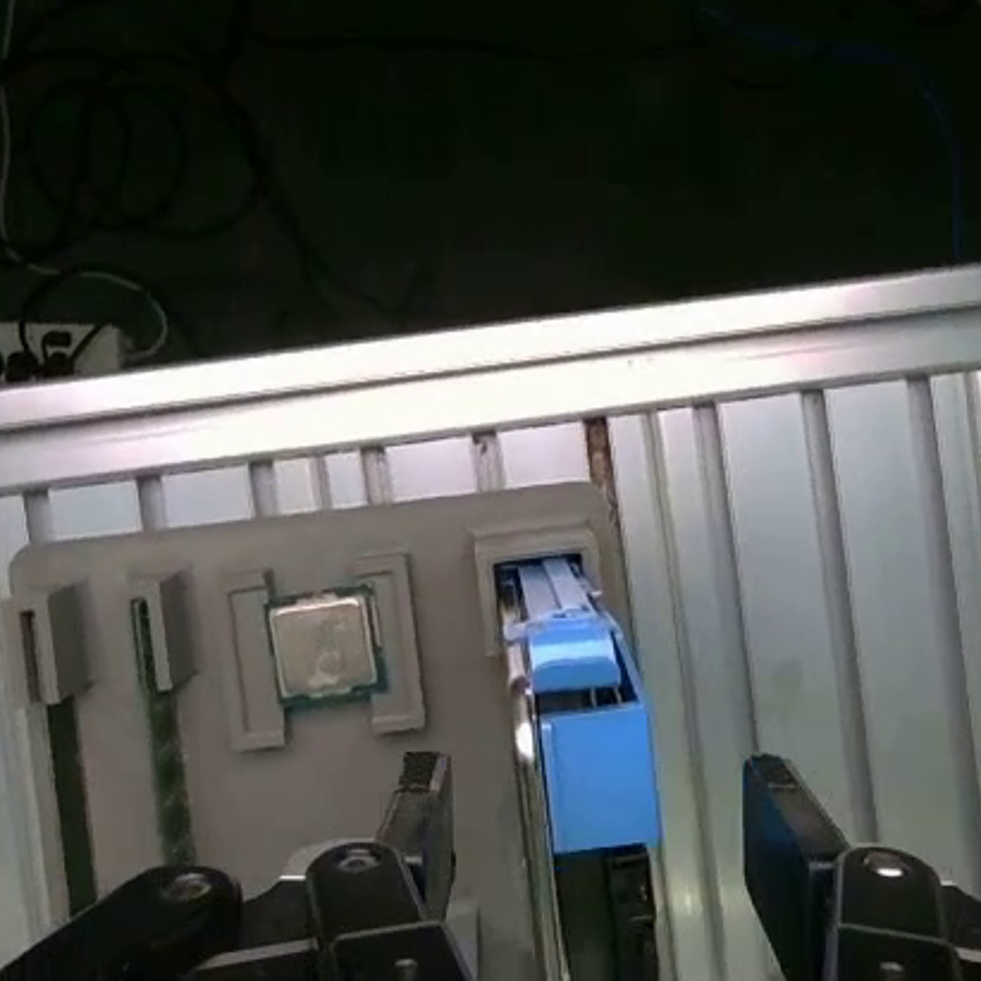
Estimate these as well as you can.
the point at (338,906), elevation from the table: 0.24 metres
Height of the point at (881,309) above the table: 0.00 metres
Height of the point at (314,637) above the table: 0.02 metres
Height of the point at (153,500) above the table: 0.00 metres
